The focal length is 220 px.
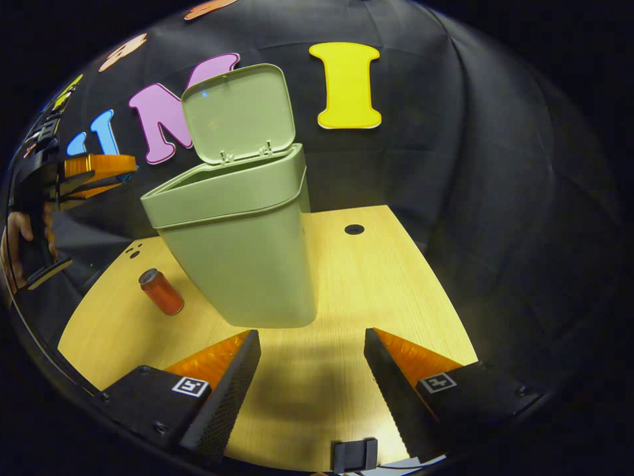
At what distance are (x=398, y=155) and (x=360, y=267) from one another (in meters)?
0.364

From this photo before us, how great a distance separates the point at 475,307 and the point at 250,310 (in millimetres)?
689

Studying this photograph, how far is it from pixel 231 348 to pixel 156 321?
0.425 m

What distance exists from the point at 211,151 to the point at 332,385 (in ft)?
1.583

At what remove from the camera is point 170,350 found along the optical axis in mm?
288

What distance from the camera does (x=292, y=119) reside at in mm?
304

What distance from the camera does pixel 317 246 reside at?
527 millimetres

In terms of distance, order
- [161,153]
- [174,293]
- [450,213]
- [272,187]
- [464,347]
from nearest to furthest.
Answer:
[272,187] → [464,347] → [174,293] → [161,153] → [450,213]

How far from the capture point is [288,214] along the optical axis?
0.218 meters

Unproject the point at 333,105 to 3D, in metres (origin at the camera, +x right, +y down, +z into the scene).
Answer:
(0.044, -0.360, 0.418)

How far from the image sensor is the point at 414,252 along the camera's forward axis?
0.465m

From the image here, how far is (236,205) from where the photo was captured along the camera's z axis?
188 millimetres

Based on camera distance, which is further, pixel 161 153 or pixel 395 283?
pixel 161 153

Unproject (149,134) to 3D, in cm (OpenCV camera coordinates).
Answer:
(-46.8, -34.3, 39.0)

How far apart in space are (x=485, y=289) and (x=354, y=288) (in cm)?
46.6

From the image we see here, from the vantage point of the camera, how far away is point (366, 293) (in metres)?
0.382

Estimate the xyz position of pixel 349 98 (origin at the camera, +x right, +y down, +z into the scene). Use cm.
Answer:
(8.0, -37.9, 40.2)

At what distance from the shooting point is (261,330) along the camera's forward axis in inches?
13.10

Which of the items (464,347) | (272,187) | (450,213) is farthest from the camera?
(450,213)

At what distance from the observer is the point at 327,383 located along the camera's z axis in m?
0.237

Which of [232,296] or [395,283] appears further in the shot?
[395,283]

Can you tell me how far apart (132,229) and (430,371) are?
1.049m

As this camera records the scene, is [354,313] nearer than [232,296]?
No
